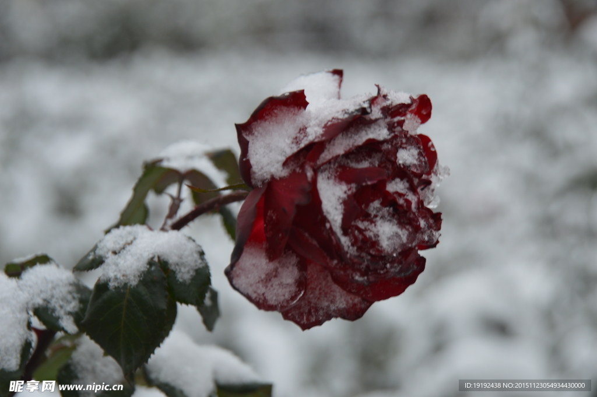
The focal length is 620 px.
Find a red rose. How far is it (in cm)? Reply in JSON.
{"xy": [333, 200], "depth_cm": 19.2}
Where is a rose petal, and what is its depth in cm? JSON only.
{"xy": [379, 281], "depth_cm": 20.3}
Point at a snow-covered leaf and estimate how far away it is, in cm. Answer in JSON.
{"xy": [131, 317], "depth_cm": 21.7}
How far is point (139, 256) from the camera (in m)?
0.22
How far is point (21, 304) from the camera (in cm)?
23.0
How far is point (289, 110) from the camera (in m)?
0.20
